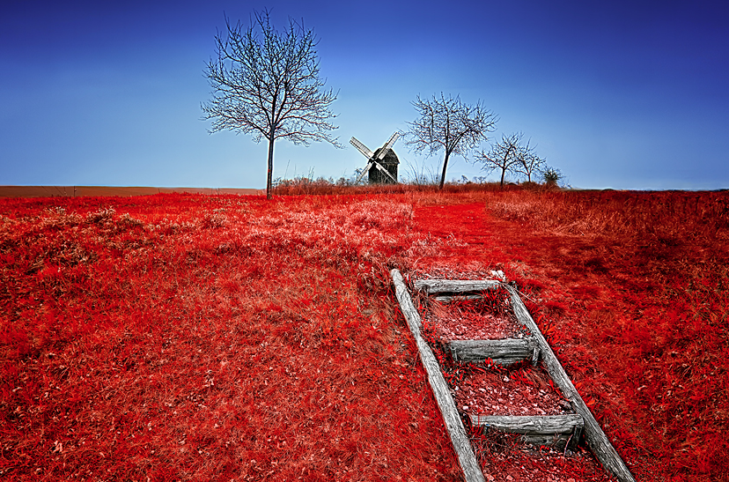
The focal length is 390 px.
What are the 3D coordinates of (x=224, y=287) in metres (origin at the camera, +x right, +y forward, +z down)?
(-2.61, 7.14, 0.88)

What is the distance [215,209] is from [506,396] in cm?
979

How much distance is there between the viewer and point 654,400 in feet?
18.4

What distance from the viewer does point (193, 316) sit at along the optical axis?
21.1ft

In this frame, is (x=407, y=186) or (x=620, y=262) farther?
(x=407, y=186)

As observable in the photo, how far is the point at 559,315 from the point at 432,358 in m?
2.68

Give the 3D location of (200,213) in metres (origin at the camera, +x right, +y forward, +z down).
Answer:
(-4.66, 10.90, -0.76)

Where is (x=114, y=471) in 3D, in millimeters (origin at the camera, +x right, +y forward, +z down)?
(-2932, 4286, 2699)

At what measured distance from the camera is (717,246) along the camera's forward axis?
8266 mm

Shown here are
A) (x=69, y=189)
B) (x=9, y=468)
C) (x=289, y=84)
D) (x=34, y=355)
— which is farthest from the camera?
(x=289, y=84)

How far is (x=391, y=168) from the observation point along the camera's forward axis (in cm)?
3487

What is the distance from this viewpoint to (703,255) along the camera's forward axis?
26.2ft

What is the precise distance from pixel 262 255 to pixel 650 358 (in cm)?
687

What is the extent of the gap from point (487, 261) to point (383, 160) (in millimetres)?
27198

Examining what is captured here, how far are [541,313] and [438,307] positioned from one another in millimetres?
1771

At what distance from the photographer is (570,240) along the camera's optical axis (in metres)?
9.33

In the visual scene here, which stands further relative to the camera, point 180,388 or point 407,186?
point 407,186

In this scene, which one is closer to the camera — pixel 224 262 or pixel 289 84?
pixel 224 262

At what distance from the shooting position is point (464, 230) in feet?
33.6

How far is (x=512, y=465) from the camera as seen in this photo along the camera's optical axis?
483 cm

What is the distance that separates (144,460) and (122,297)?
3397mm

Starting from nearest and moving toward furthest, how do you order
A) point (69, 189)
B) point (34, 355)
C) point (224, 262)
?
point (34, 355), point (224, 262), point (69, 189)

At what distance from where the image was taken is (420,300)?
698 centimetres
